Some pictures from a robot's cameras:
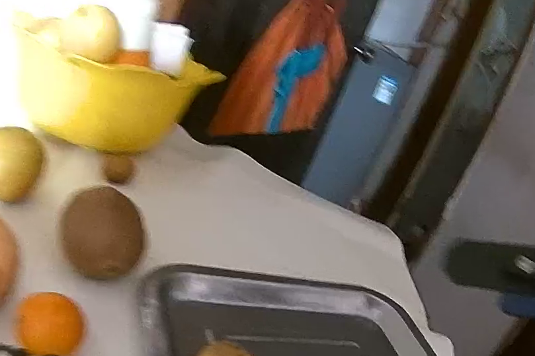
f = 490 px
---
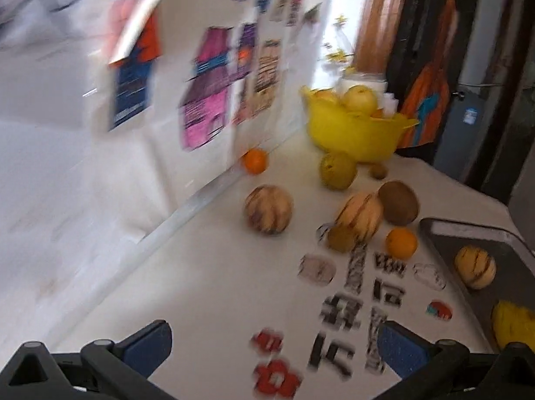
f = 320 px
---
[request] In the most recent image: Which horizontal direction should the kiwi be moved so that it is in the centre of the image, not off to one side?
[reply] Left
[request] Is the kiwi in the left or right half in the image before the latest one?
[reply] Left
